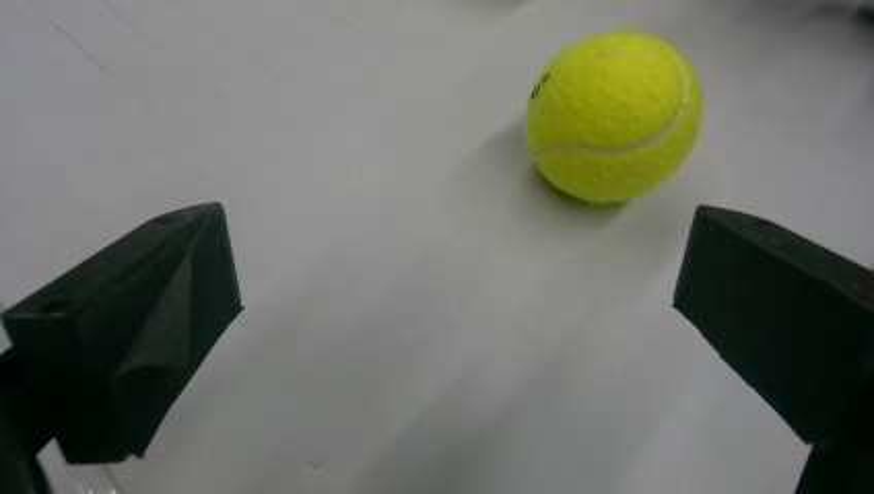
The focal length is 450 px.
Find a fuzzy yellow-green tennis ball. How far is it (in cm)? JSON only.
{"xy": [615, 103], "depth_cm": 15.4}
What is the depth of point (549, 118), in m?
0.167
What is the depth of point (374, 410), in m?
0.145
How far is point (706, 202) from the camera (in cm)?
20.4
